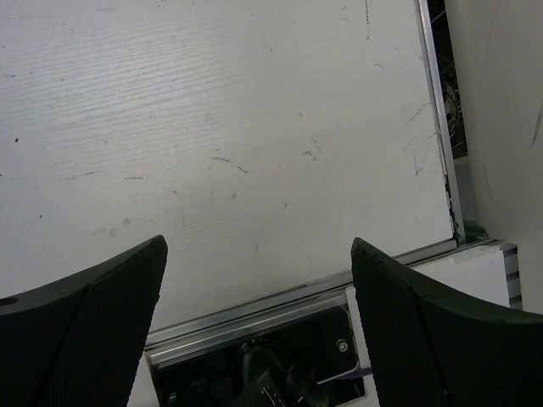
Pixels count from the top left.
Question: How far back from the lens is the spot at pixel x=146, y=69?
Answer: Maybe 0.290 metres.

Question: Let me know the depth of the spot at pixel x=253, y=64.
Answer: Roughly 0.309 metres from the viewpoint.

Question: Can you measure the spot at pixel x=309, y=118 to the spot at pixel x=146, y=363?
Answer: Best guess: 0.278 metres.

Question: How much is the distance from the spot at pixel x=269, y=283 to the spot at pixel x=146, y=69?
Answer: Just about 0.228 metres.

Question: what depth is the spot at pixel x=146, y=363 at
Answer: Estimated at 0.305 metres.

Question: Determine the distance from the spot at pixel x=253, y=64 to the spot at pixel x=340, y=131.
Answer: It comes to 0.106 metres.

Question: Determine whether the spot at pixel x=420, y=125 is located at a distance greater than 0.2 metres from the camera.
Answer: yes

Question: At what distance from the camera does the spot at pixel x=269, y=283 appear?
Answer: Roughly 0.331 metres from the viewpoint.

